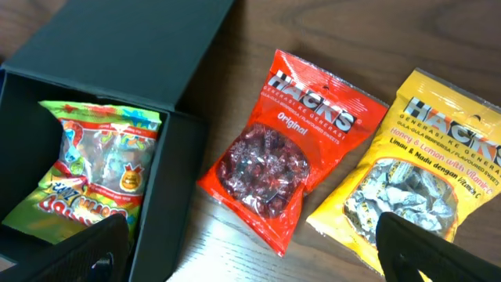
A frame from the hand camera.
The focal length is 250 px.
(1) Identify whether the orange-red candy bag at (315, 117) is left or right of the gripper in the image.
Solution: right
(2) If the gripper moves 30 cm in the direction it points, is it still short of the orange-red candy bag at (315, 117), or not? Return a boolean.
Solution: false
